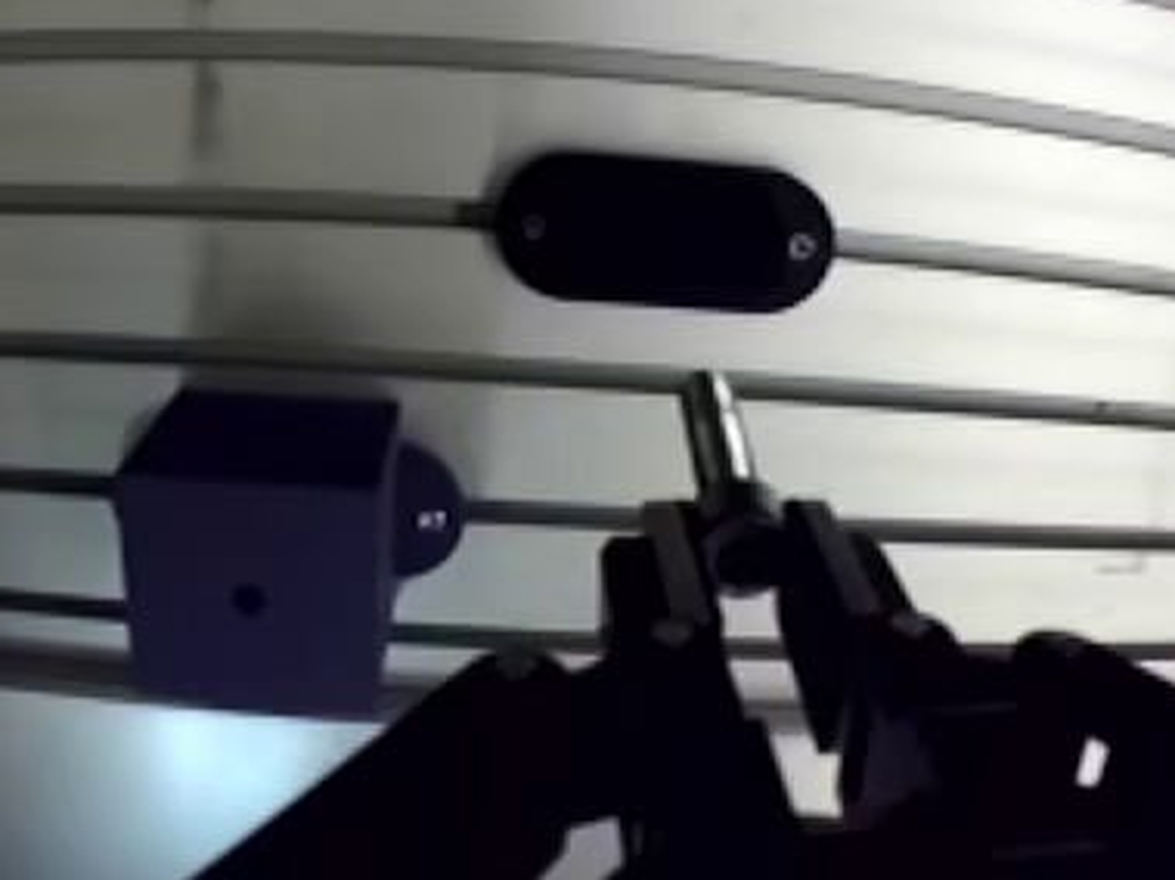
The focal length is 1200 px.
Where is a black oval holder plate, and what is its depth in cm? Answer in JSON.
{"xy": [624, 227], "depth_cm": 35.6}
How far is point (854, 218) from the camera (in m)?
0.36
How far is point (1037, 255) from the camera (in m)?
0.38
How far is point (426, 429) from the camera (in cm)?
38.9
